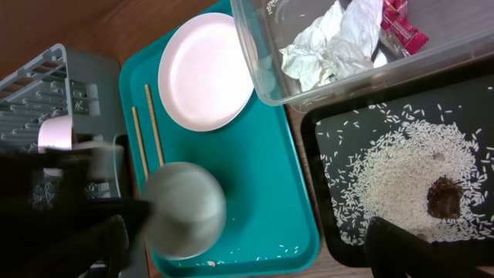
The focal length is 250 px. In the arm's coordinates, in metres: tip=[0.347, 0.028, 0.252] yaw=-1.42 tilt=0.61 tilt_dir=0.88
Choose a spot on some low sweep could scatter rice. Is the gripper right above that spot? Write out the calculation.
Low sweep could scatter rice: pixel (387, 177)
Where the gripper would land: (327, 168)
Gap right in the image ≈ 0.067 m
Gap up in the image ≈ -0.007 m
Image right, in the arm's axes = (cos(yaw), sin(yaw)) = (cos(-1.42), sin(-1.42)) = (0.150, -0.989)
Image up, in the arm's axes = (-sin(yaw), cos(yaw)) = (0.989, 0.150)
Move = gap right · image right + gap up · image up = 0.067 · (0.150, -0.989) + (-0.007) · (0.989, 0.150) = (0.003, -0.067) m
Target = tip + move = (0.347, 0.028) + (0.003, -0.067) = (0.350, -0.039) m
Distance to move = √(0.003² + (-0.067)²) = 0.067 m
Lined up (within 0.02 m)? 0.067 ≥ 0.02, so no
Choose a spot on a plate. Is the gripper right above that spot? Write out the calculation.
Plate: pixel (204, 81)
Where the gripper would land: (327, 168)
Gap right in the image ≈ -0.192 m
Gap up in the image ≈ 0.131 m
Image right, in the arm's axes = (cos(yaw), sin(yaw)) = (cos(-1.42), sin(-1.42)) = (0.150, -0.989)
Image up, in the arm's axes = (-sin(yaw), cos(yaw)) = (0.989, 0.150)
Move = gap right · image right + gap up · image up = -0.192 · (0.150, -0.989) + 0.131 · (0.989, 0.150) = (0.101, 0.210) m
Target = tip + move = (0.347, 0.028) + (0.101, 0.210) = (0.448, 0.238) m
Distance to move = √(0.101² + 0.210²) = 0.233 m
Lined up (within 0.02 m)? 0.233 ≥ 0.02, so no
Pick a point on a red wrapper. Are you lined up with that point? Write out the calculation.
Red wrapper: pixel (395, 24)
Where the gripper would land: (327, 168)
Gap right in the image ≈ 0.073 m
Gap up in the image ≈ 0.158 m
Image right, in the arm's axes = (cos(yaw), sin(yaw)) = (cos(-1.42), sin(-1.42)) = (0.150, -0.989)
Image up, in the arm's axes = (-sin(yaw), cos(yaw)) = (0.989, 0.150)
Move = gap right · image right + gap up · image up = 0.073 · (0.150, -0.989) + 0.158 · (0.989, 0.150) = (0.167, -0.048) m
Target = tip + move = (0.347, 0.028) + (0.167, -0.048) = (0.514, -0.020) m
Distance to move = √(0.167² + (-0.048)²) = 0.174 m
Lined up (within 0.02 m)? 0.174 ≥ 0.02, so no
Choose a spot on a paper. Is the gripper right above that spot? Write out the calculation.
Paper: pixel (328, 54)
Where the gripper would land: (327, 168)
Gap right in the image ≈ 0.004 m
Gap up in the image ≈ 0.136 m
Image right, in the arm's axes = (cos(yaw), sin(yaw)) = (cos(-1.42), sin(-1.42)) = (0.150, -0.989)
Image up, in the arm's axes = (-sin(yaw), cos(yaw)) = (0.989, 0.150)
Move = gap right · image right + gap up · image up = 0.004 · (0.150, -0.989) + 0.136 · (0.989, 0.150) = (0.135, 0.016) m
Target = tip + move = (0.347, 0.028) + (0.135, 0.016) = (0.482, 0.044) m
Distance to move = √(0.135² + 0.016²) = 0.136 m
Lined up (within 0.02 m)? 0.136 ≥ 0.02, so no
